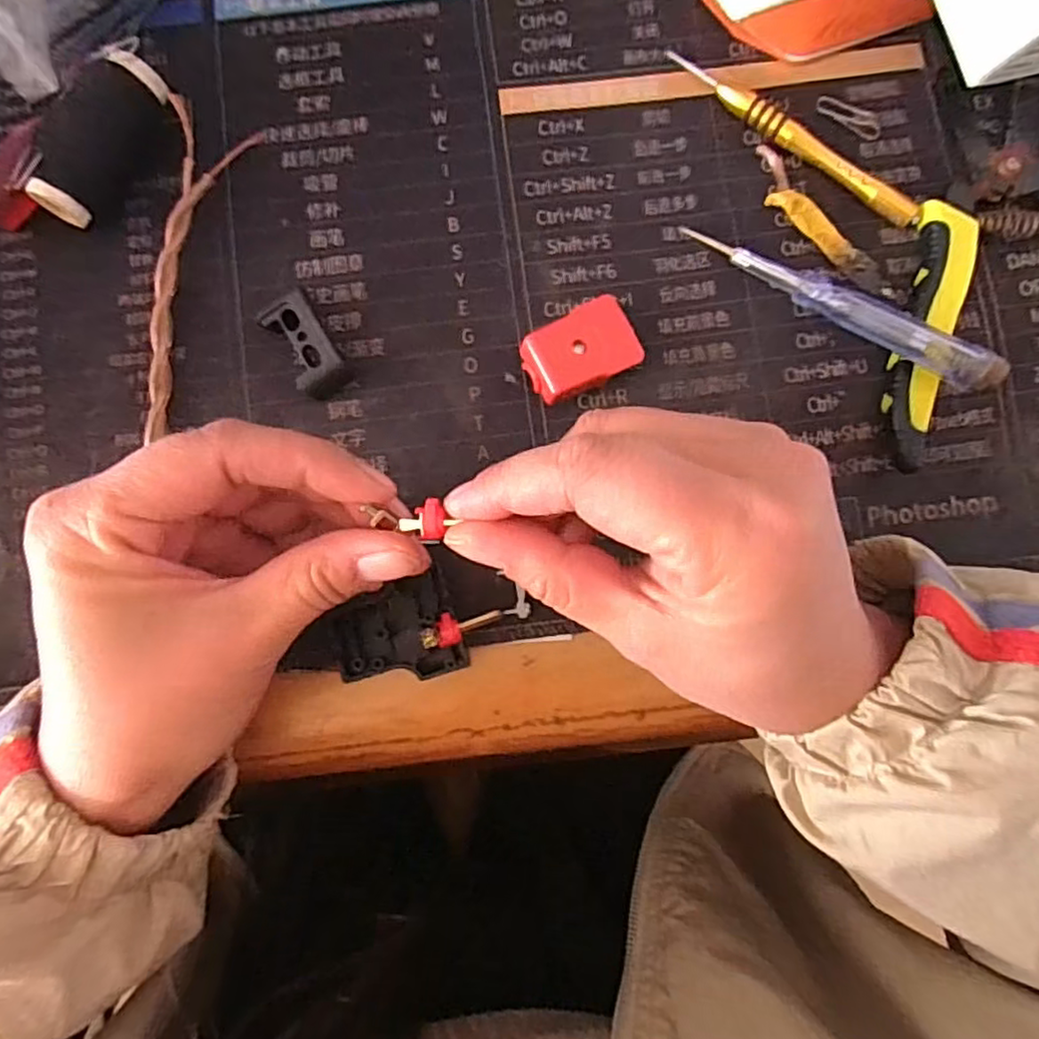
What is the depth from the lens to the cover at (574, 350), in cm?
24.8
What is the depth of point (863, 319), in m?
0.239
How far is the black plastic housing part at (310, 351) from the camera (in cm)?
24.8
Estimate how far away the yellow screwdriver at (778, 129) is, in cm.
25.8
